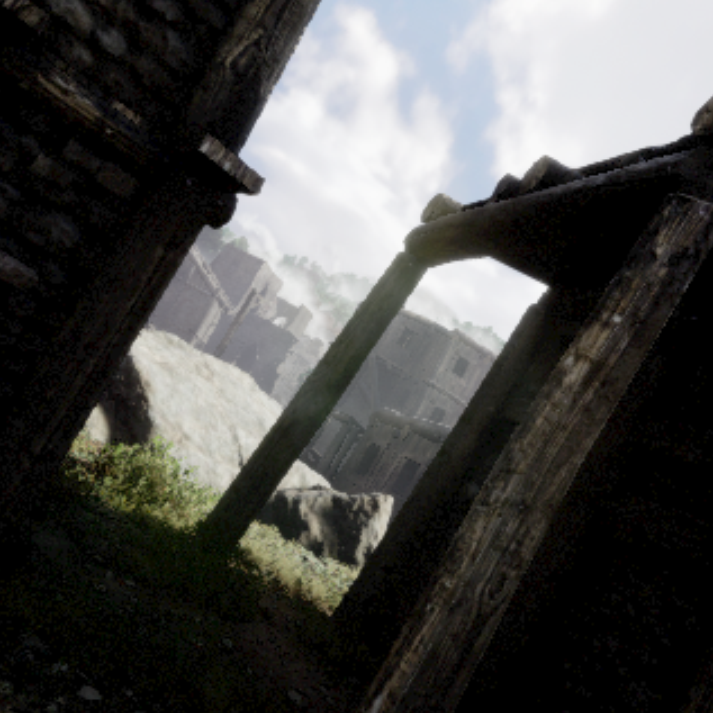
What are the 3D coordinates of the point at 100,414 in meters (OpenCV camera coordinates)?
(-4.32, 0.91, 12.41)

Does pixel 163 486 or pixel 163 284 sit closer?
pixel 163 284

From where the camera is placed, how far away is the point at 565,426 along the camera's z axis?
426 cm

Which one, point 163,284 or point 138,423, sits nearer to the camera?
point 163,284

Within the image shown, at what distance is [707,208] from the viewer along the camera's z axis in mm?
4494

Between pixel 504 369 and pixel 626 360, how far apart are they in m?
4.93

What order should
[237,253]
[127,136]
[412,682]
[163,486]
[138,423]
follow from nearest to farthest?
[412,682]
[127,136]
[163,486]
[138,423]
[237,253]

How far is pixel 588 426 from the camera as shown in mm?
4288

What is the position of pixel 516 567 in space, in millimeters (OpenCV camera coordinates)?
(891, 1152, 4160)

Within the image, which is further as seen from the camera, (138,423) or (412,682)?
(138,423)

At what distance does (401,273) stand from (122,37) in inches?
182

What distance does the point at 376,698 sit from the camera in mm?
4072

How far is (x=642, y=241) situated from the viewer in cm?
458

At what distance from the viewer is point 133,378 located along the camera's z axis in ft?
41.8

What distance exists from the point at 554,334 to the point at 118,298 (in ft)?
19.2

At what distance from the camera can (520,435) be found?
4342 mm

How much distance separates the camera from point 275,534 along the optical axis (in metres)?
12.3

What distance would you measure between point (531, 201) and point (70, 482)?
547cm

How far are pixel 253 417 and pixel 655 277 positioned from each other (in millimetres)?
11555

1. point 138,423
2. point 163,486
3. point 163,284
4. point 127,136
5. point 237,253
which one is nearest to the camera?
point 127,136

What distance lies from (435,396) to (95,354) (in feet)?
101

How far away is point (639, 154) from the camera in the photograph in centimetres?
574

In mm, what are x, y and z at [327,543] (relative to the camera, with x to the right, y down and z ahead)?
(-514, 3210, 13187)
